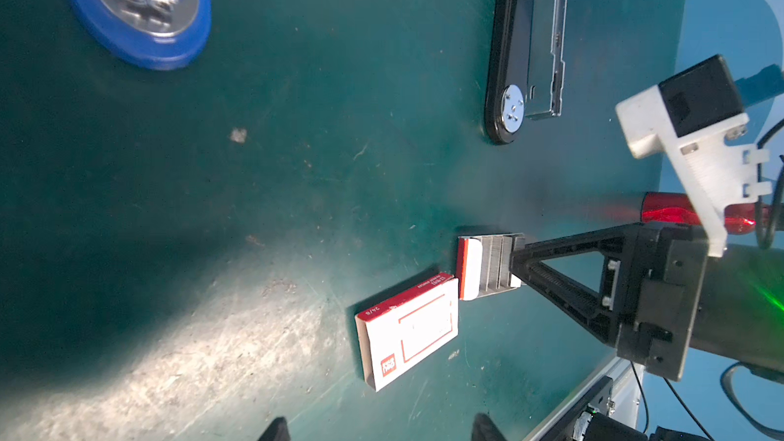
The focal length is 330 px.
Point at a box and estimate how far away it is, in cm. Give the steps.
Pixel: (410, 323)
Endpoints: (394, 296), (425, 357)
Span in the image = √((425 - 394)² + (357 - 296)²) = 68 px
Actual span ≈ 4.1 cm
Depth = focal length × actual span / span in the image = 330 × 4.1 / 68 = 19.9 cm
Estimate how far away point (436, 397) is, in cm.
22.6
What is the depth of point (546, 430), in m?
0.356
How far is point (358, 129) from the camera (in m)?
0.159
